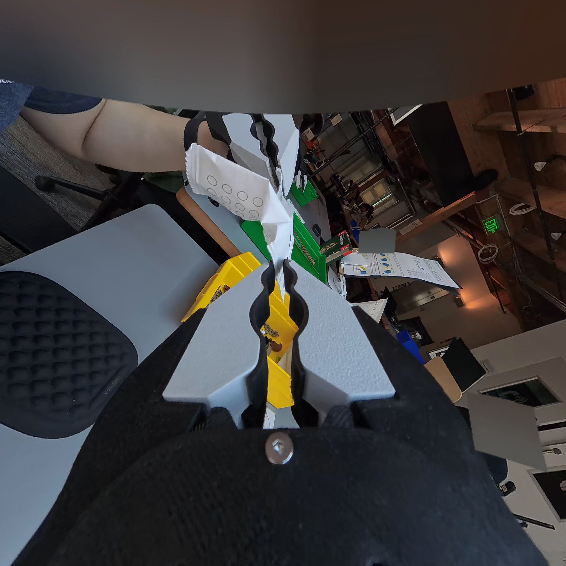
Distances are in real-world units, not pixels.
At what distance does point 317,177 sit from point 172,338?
14.121 feet

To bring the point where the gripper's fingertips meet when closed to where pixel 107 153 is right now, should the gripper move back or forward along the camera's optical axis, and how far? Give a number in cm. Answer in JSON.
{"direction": "forward", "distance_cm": 20.0}

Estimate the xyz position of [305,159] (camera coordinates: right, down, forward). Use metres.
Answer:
(0.364, -1.989, 3.828)

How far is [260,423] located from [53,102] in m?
0.543

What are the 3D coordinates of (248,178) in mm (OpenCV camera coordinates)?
(-18, -55, 126)

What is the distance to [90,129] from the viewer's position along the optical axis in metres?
0.334

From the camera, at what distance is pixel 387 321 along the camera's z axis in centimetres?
233.8

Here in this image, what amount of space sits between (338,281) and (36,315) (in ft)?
3.887

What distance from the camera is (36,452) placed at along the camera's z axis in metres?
0.223

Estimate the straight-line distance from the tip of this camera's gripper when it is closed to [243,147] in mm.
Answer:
108

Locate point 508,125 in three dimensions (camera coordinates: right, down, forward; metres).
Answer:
(3.118, -2.181, 3.282)

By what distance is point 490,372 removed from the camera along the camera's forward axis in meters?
4.079

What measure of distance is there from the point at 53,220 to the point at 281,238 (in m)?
0.493

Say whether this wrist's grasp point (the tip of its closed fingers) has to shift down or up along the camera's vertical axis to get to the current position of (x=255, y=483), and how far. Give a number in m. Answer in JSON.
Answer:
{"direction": "down", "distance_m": 0.051}

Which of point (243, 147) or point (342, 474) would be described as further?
point (243, 147)

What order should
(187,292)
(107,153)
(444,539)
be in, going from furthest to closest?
1. (187,292)
2. (107,153)
3. (444,539)

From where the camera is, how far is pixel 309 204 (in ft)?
5.818

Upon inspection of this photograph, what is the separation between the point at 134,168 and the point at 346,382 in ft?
1.457

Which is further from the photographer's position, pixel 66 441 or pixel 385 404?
pixel 66 441

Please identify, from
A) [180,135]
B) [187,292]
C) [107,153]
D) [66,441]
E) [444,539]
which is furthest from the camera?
[187,292]

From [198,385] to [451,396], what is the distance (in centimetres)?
217.1

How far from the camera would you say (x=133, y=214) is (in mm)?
457

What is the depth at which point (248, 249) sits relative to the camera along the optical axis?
0.629 m

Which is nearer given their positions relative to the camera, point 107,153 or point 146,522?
point 146,522

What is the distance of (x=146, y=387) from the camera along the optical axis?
0.218ft

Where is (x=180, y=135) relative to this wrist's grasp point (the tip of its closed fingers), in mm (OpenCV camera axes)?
(-138, -187, 170)

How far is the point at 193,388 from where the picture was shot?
66 millimetres
